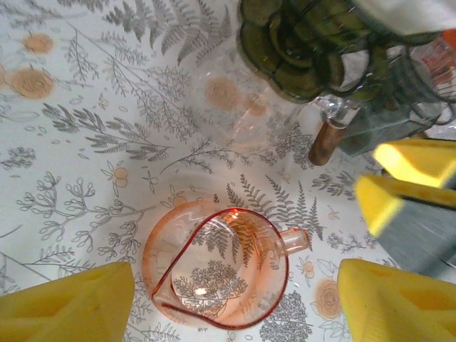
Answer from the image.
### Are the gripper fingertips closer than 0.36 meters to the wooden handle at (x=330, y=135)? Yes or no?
yes

